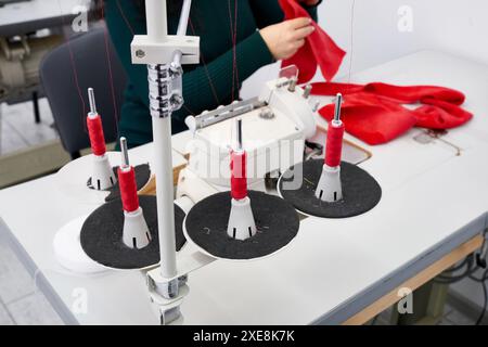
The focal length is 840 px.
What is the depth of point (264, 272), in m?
1.330
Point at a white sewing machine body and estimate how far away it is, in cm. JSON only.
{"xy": [260, 136], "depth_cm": 144.1}
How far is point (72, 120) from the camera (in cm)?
192.3
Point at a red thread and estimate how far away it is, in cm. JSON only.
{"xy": [239, 175], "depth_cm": 115.9}
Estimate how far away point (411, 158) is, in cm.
159.9
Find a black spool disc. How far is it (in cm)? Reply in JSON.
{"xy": [254, 247], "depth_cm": 116.3}
